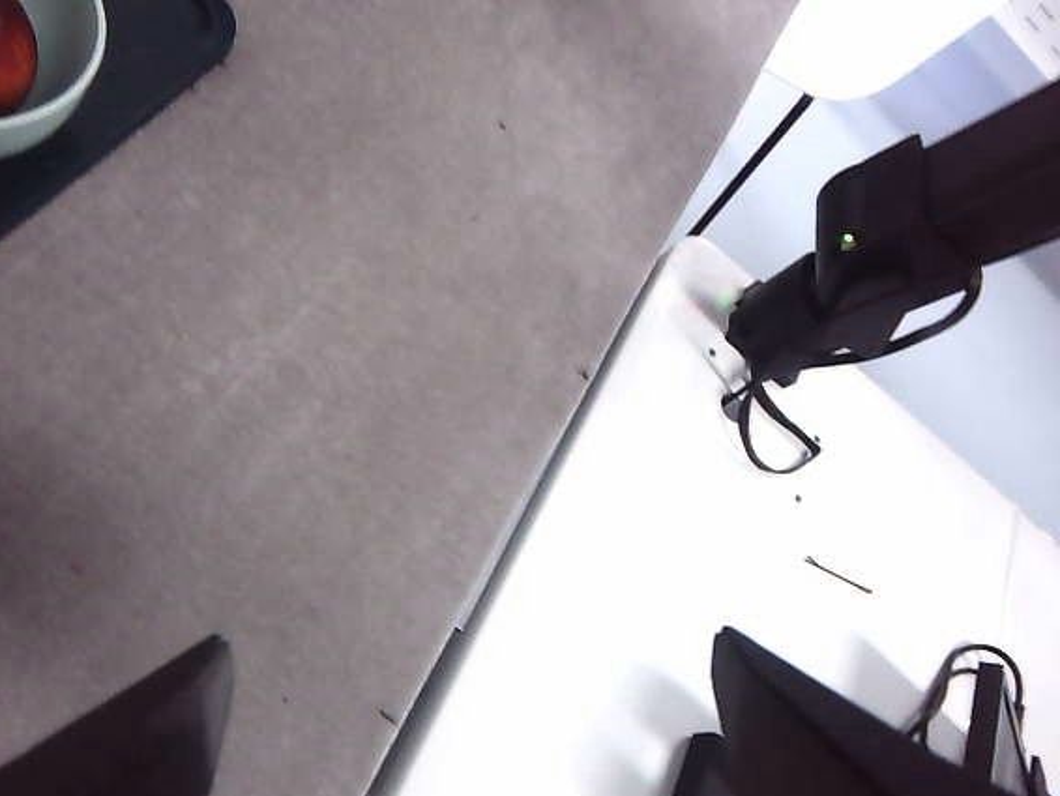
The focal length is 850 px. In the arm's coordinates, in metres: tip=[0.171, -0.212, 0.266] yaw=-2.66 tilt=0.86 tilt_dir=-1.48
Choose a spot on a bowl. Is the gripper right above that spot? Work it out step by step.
Bowl: pixel (8, 135)
Going straight down, the gripper lands at: (218, 767)
Error right in the image ≈ -0.112 m
Error up in the image ≈ 0.220 m
Image right, in the arm's axes = (cos(yaw), sin(yaw)) = (cos(-2.66), sin(-2.66)) = (-0.886, -0.463)
Image up, in the arm's axes = (-sin(yaw), cos(yaw)) = (0.463, -0.886)
Move = error right · image right + error up · image up = -0.112 · (-0.886, -0.463) + 0.220 · (0.463, -0.886) = (0.201, -0.143) m
New position = tip + move = (0.171, -0.212) + (0.201, -0.143) = (0.372, -0.355) m
Distance to move = √(0.201² + (-0.143)²) = 0.247 m
Lined up (within 0.02 m)? 0.247 ≥ 0.02, so no
